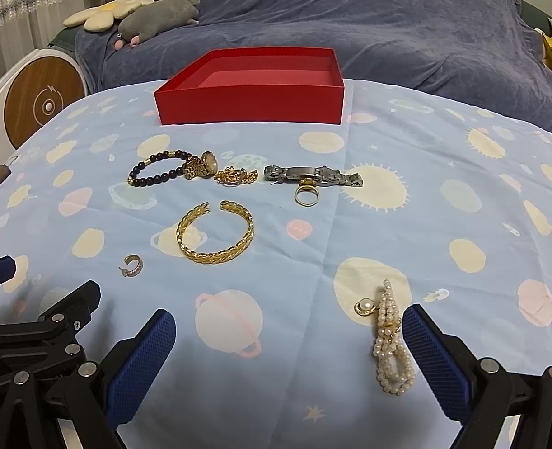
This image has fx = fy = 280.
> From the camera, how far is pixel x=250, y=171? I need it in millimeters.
261 millimeters.
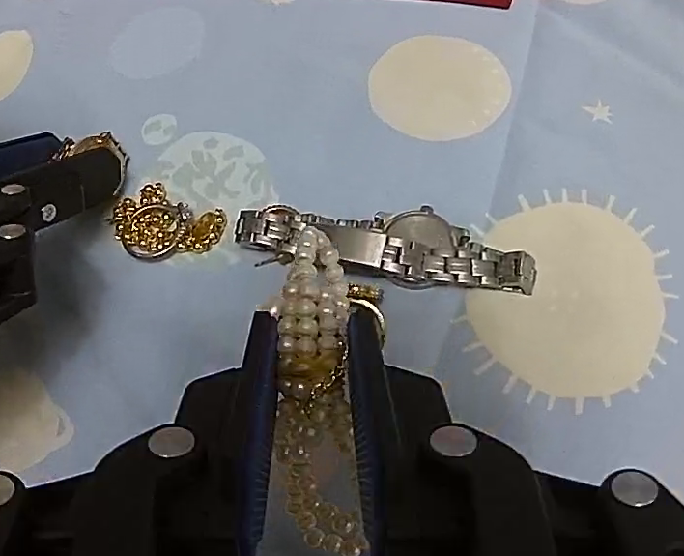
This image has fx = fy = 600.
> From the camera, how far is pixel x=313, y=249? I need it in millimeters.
136 millimeters.
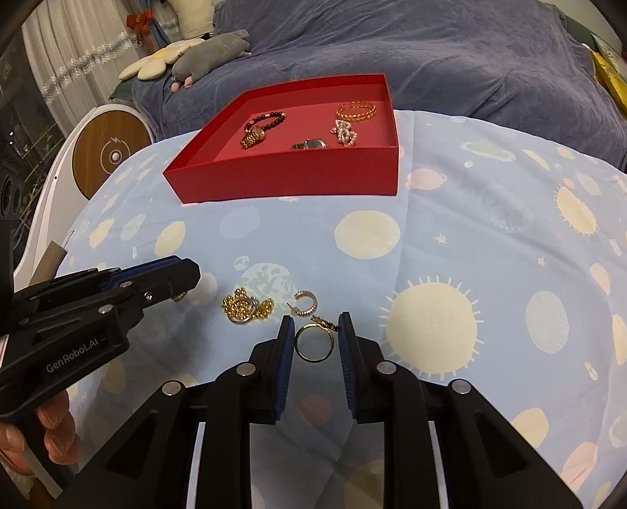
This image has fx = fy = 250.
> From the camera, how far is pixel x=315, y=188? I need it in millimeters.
217 millimeters.
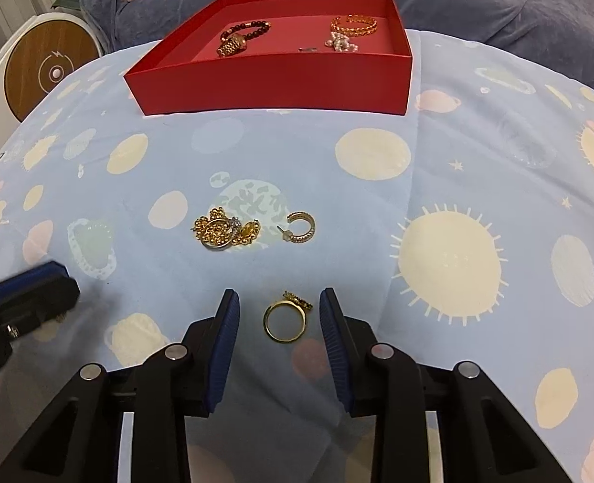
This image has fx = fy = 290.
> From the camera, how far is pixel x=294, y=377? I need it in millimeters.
122 millimeters.
